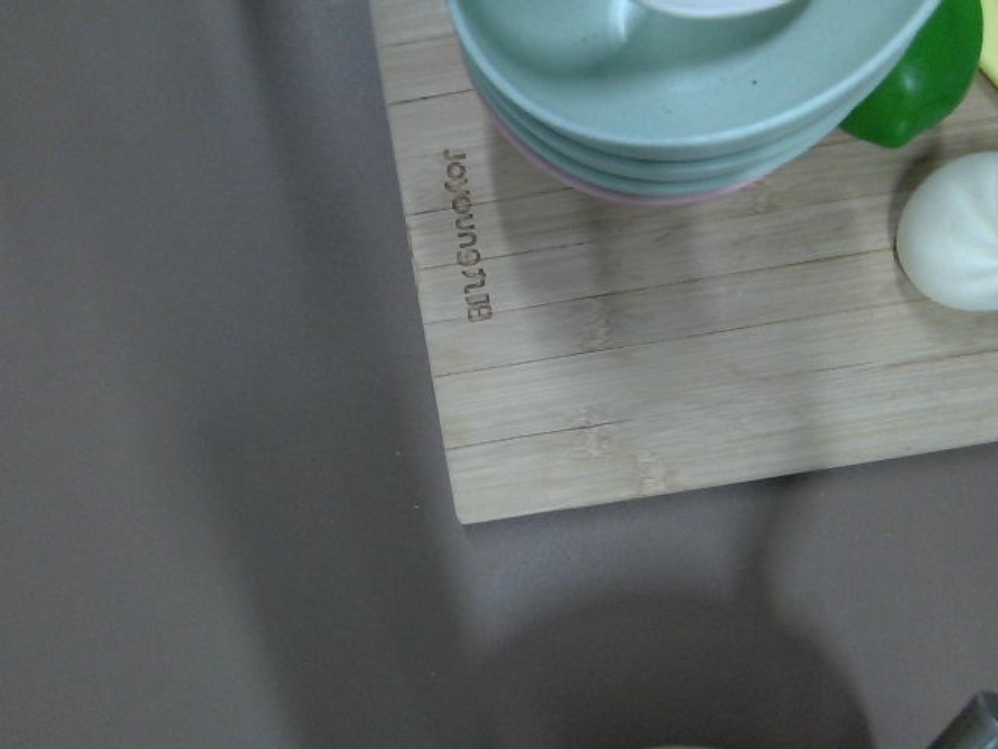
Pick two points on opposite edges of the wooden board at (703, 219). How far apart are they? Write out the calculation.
Actual size ≈ 20.3 cm
Edge pixels: (415, 262), (909, 190)
Size in pixels = √((909 − 415)² + (262 − 190)²) = 499 px
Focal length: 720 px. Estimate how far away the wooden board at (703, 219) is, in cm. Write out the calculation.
Distance from the camera = focal length × actual size / size in pixels = 720 × 20.3 / 499 = 29.3 cm
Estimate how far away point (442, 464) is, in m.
0.32
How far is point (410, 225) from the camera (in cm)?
29.7
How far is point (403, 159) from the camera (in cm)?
29.4
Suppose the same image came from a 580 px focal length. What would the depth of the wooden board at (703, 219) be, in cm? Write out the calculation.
Distance from the camera = focal length × actual size / size in pixels = 580 × 20.3 / 499 = 23.6 cm
